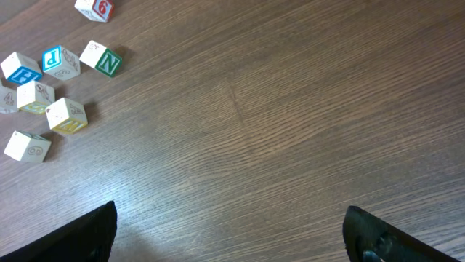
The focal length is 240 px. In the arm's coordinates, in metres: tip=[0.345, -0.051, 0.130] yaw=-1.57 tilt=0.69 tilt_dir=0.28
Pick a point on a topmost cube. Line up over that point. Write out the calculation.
Topmost cube: pixel (97, 11)
Going straight down, the gripper lands at: (262, 199)
Offset right in the image ~ -0.217 m
Offset up in the image ~ 0.243 m
Image right, in the arm's axes = (cos(yaw), sin(yaw)) = (cos(-1.57), sin(-1.57)) = (0.001, -1.000)
Image up, in the arm's axes = (-sin(yaw), cos(yaw)) = (1.000, 0.001)
Move = offset right * image right + offset up * image up = -0.217 * (0.001, -1.000) + 0.243 * (1.000, 0.001) = (0.243, 0.217) m
Goal = tip + move = (0.345, -0.051) + (0.243, 0.217) = (0.588, 0.166) m
Length of the move = sqrt(0.243**2 + 0.217**2) = 0.326 m
Already lined up (within 0.02 m)? 0.326 >= 0.02, so no
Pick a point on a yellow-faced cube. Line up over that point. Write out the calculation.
Yellow-faced cube: pixel (67, 117)
Going straight down, the gripper lands at: (262, 199)
Offset right in the image ~ -0.226 m
Offset up in the image ~ 0.090 m
Image right, in the arm's axes = (cos(yaw), sin(yaw)) = (cos(-1.57), sin(-1.57)) = (0.001, -1.000)
Image up, in the arm's axes = (-sin(yaw), cos(yaw)) = (1.000, 0.001)
Move = offset right * image right + offset up * image up = -0.226 * (0.001, -1.000) + 0.090 * (1.000, 0.001) = (0.090, 0.226) m
Goal = tip + move = (0.345, -0.051) + (0.090, 0.226) = (0.435, 0.175) m
Length of the move = sqrt(0.090**2 + 0.226**2) = 0.243 m
Already lined up (within 0.02 m)? 0.243 >= 0.02, so no
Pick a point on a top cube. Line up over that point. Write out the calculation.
Top cube: pixel (19, 68)
Going straight down, the gripper lands at: (262, 199)
Offset right in the image ~ -0.323 m
Offset up in the image ~ 0.166 m
Image right, in the arm's axes = (cos(yaw), sin(yaw)) = (cos(-1.57), sin(-1.57)) = (0.001, -1.000)
Image up, in the arm's axes = (-sin(yaw), cos(yaw)) = (1.000, 0.001)
Move = offset right * image right + offset up * image up = -0.323 * (0.001, -1.000) + 0.166 * (1.000, 0.001) = (0.166, 0.323) m
Goal = tip + move = (0.345, -0.051) + (0.166, 0.323) = (0.511, 0.272) m
Length of the move = sqrt(0.166**2 + 0.323**2) = 0.363 m
Already lined up (within 0.02 m)? 0.363 >= 0.02, so no
